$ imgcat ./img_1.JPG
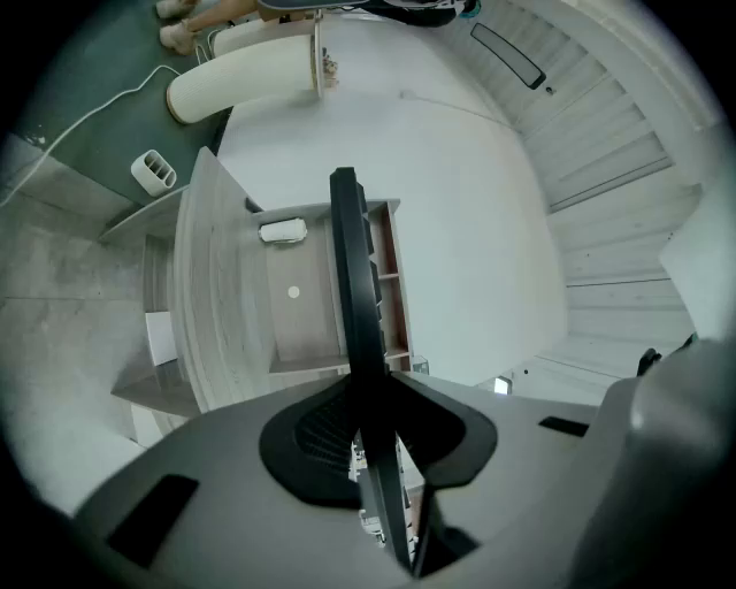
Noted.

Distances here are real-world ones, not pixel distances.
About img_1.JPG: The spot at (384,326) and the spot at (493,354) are 72.4 centimeters apart.
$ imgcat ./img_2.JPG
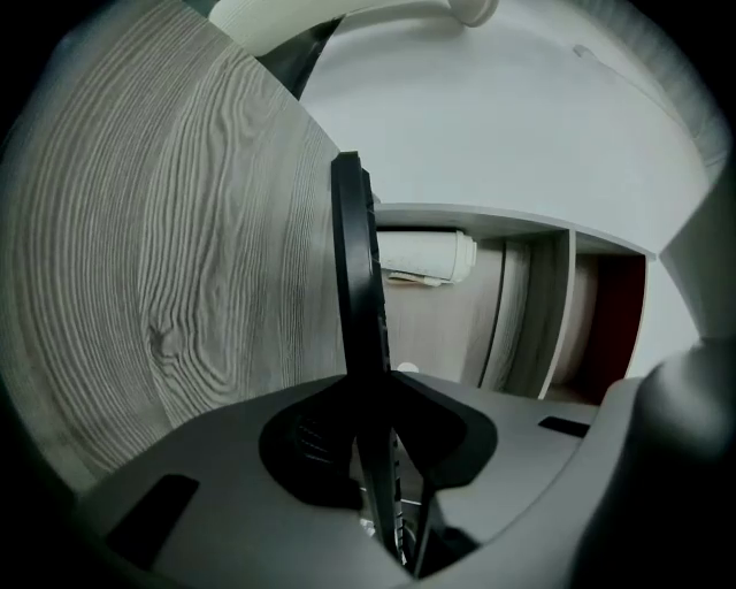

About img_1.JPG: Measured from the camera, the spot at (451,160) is 87.1 centimeters away.
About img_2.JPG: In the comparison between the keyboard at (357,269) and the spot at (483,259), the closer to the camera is the keyboard at (357,269).
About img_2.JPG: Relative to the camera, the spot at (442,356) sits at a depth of 34.6 centimeters.
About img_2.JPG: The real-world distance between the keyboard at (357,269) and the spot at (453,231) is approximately 24.8 centimeters.
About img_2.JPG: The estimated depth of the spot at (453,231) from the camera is 26.6 centimeters.
